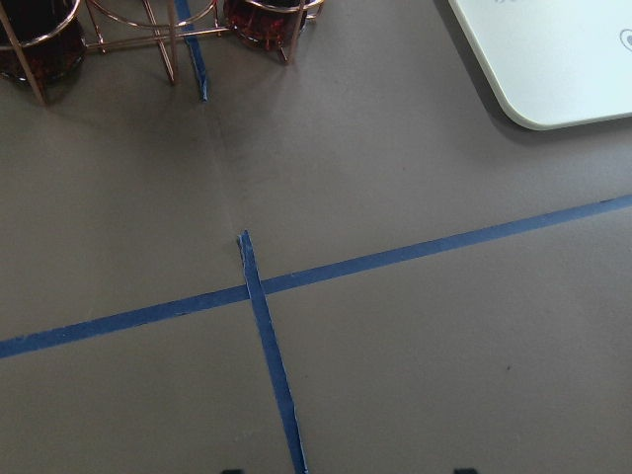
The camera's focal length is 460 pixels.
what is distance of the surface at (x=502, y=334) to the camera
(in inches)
12.6 inches
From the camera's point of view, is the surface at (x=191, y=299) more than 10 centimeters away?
Yep
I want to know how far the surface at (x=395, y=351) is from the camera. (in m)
0.300 meters
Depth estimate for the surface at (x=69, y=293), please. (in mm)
273 millimeters
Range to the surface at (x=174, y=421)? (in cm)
26.0 centimeters
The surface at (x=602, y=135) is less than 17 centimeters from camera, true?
Nope
